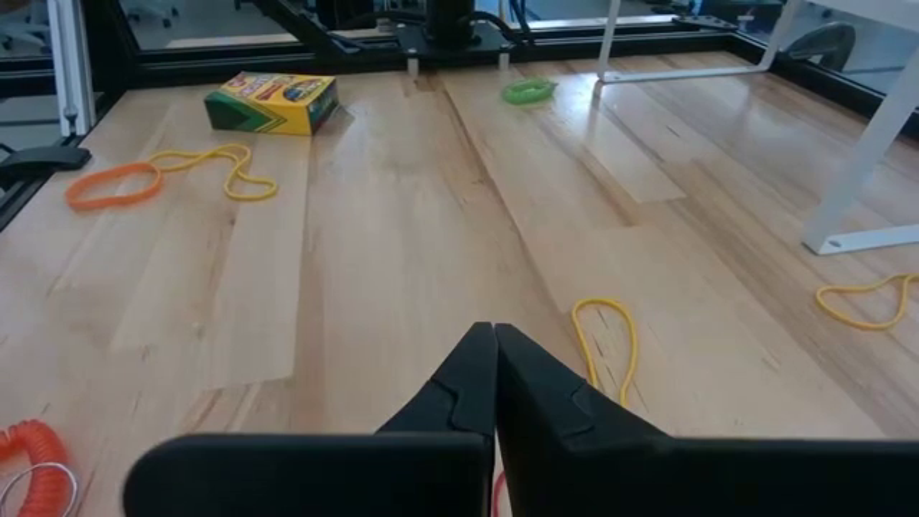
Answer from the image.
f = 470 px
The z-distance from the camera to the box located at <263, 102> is 40.0 centimeters.
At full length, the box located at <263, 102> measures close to 11.2 centimeters.
